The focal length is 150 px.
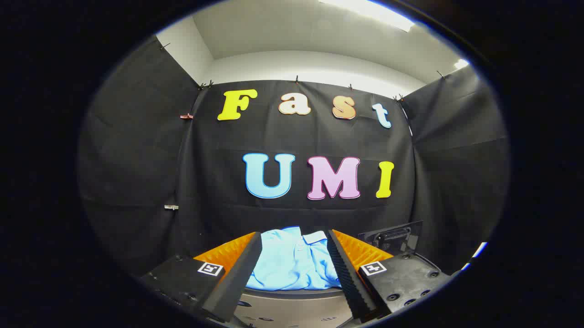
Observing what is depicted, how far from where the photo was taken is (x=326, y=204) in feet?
3.033

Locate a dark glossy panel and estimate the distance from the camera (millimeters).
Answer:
(391, 235), 453 millimeters

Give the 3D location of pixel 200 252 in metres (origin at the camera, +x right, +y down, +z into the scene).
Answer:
(-0.677, 0.674, 0.749)

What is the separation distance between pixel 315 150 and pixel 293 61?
43.13 inches

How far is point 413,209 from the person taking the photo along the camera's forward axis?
94.3 cm

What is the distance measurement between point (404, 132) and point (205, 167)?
1640 millimetres

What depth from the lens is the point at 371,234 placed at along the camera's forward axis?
0.460 meters

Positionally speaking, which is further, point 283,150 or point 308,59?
point 308,59

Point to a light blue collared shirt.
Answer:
(292, 266)

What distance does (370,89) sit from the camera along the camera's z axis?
112.8 centimetres

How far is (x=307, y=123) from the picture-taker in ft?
3.258

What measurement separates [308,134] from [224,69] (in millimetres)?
1164

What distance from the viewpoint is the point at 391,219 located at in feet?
3.011

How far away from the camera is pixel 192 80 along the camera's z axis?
781 mm

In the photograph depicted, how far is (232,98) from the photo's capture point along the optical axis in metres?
0.951

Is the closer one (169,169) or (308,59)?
(169,169)

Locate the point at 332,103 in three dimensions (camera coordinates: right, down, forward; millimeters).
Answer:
(298, -607, 1040)

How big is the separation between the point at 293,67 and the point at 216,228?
165.2 cm
